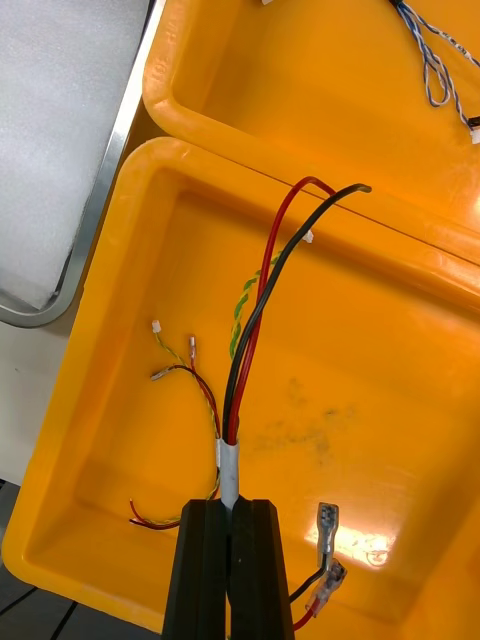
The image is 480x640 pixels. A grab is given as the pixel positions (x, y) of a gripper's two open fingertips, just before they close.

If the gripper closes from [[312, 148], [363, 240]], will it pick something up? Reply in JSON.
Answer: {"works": true}

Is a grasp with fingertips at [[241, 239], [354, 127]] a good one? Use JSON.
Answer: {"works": false, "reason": "slips"}

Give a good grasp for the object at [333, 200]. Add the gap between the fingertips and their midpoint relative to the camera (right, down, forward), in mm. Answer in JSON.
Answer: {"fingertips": [[322, 170], [347, 229]], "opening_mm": 28, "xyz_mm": [45, -52, 172]}

